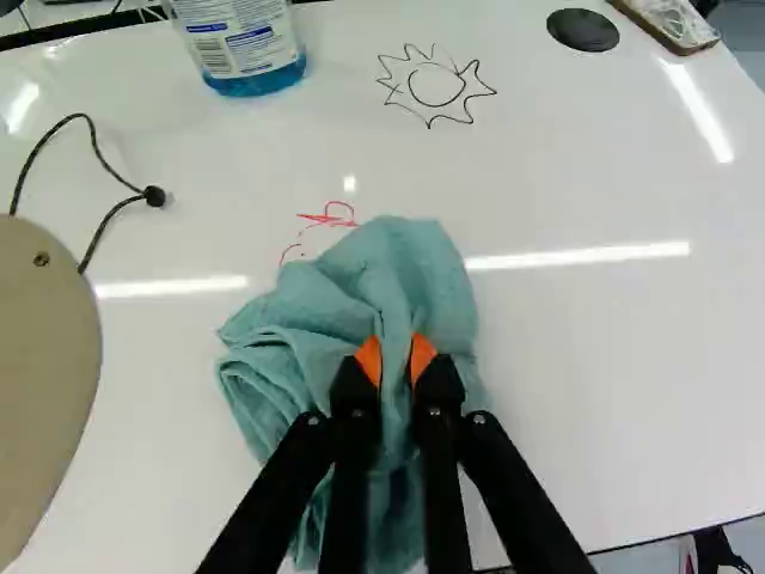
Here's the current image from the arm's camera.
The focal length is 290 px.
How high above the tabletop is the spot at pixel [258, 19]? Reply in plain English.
Its height is 6.5 centimeters.
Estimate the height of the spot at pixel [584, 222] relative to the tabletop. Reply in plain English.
It's 0.0 centimeters up.
